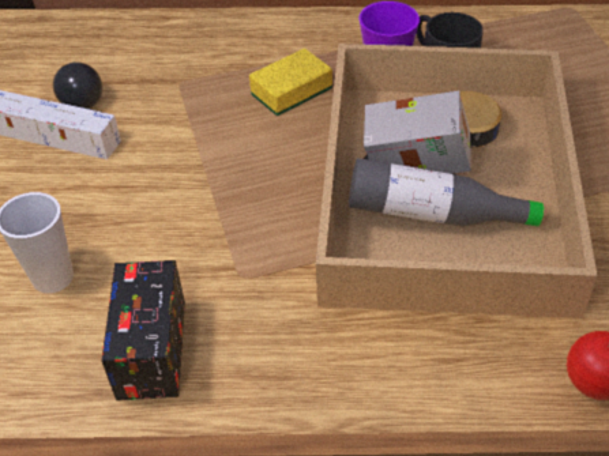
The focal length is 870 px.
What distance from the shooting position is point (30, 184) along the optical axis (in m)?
1.15

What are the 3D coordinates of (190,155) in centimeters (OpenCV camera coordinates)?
(-15.2, -9.6, 117.5)

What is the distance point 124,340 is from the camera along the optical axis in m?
0.88

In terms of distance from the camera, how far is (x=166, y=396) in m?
0.92

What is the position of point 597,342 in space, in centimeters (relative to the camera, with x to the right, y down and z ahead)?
(29.6, 11.6, 86.7)

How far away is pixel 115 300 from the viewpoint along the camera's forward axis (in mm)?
915

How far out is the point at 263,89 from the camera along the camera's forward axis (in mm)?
1214

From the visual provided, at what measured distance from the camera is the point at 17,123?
1183mm

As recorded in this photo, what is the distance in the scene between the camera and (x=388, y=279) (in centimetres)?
94.6

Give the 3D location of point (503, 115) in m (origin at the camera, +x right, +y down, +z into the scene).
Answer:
(0.277, -0.157, 1.205)

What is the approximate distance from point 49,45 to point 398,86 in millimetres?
538

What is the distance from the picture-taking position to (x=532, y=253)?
40.57 inches

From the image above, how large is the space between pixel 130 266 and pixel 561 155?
54.0cm

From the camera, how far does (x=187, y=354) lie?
0.96 meters

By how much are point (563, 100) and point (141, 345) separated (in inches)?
24.28

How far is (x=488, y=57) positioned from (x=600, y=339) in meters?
0.47
